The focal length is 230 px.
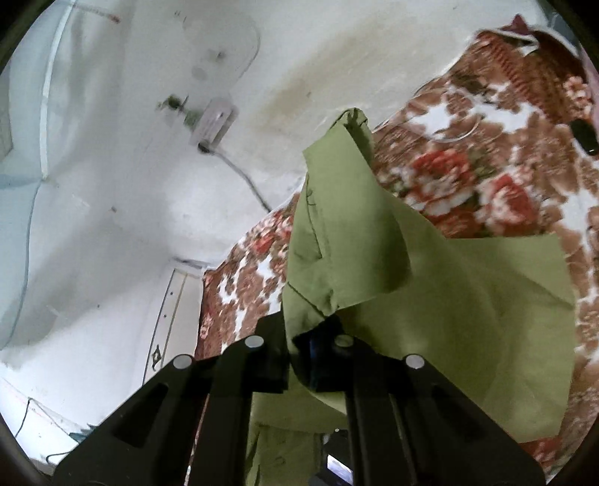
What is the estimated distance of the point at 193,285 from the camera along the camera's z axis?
1.29 metres

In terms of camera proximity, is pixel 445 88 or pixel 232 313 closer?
pixel 445 88

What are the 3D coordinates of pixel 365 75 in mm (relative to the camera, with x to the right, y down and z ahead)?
(174, -441, 475)

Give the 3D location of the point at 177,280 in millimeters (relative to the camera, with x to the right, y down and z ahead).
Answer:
(-755, 241, 1259)

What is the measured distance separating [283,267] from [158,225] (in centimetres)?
79.4

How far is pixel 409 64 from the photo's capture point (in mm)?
419

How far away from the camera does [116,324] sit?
919 mm

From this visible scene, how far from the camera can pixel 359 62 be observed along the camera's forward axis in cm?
44.7

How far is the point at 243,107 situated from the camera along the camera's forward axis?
58.1 centimetres

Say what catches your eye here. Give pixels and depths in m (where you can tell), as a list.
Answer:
- green garment (337,232)
- white wall (112,187): 0.846 m
- cable (239,170)
- floral bedspread (468,168): 0.372 m

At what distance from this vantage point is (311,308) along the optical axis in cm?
8.6

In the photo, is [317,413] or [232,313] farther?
[232,313]

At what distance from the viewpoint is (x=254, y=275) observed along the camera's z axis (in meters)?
0.90

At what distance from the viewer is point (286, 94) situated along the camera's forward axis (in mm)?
546

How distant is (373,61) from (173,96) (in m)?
0.60

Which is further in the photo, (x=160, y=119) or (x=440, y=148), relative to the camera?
(x=160, y=119)

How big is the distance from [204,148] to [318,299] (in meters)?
0.72

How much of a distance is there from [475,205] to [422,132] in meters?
0.23
